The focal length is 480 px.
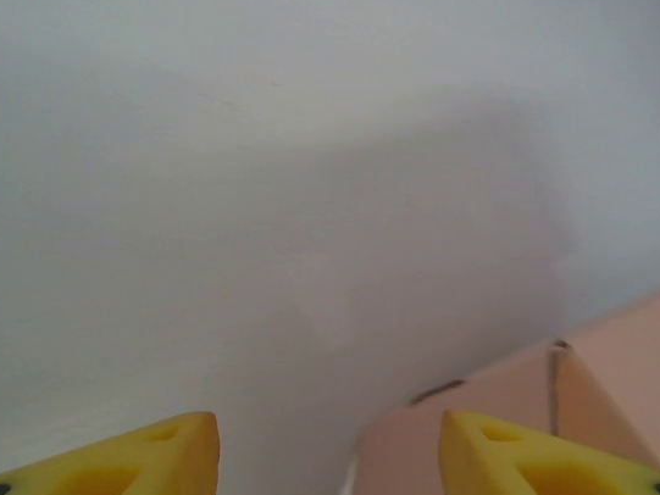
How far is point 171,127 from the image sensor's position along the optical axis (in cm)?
15.3

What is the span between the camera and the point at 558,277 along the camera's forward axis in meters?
0.316

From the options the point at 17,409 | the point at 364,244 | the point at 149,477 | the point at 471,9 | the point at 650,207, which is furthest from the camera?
the point at 650,207

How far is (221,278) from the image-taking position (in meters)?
0.156

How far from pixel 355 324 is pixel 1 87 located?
0.139m

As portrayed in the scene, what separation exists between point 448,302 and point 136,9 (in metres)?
0.178

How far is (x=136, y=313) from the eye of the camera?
13.5 centimetres

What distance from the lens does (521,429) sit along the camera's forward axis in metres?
0.081

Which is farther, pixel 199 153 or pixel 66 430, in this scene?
pixel 199 153

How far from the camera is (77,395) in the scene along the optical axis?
12.2 centimetres

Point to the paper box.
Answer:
(504, 394)

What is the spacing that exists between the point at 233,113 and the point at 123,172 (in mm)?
47

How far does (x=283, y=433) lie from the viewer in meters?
0.160

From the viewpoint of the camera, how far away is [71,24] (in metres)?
0.138

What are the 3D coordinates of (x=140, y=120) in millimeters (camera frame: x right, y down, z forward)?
(-59, -40, 147)

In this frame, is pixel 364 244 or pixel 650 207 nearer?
pixel 364 244

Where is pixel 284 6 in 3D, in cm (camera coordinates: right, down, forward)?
(-1.9, -9.8, 19.6)

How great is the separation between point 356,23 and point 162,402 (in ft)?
0.603
